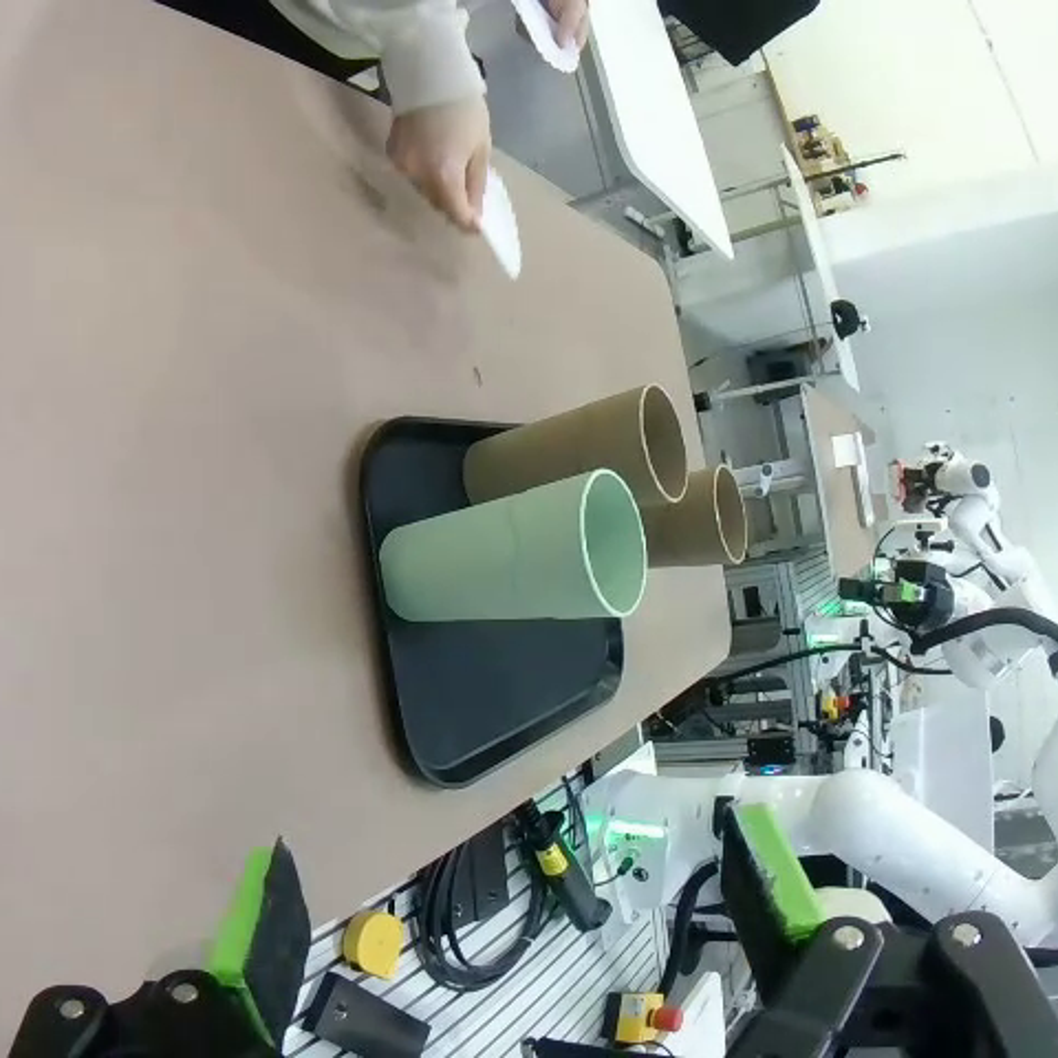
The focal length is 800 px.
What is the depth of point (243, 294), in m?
0.46
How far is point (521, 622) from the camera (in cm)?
66.0
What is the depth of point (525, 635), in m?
0.67
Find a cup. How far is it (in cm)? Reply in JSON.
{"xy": [558, 549], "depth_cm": 43.3}
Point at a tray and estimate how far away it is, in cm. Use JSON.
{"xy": [479, 688], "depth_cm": 59.9}
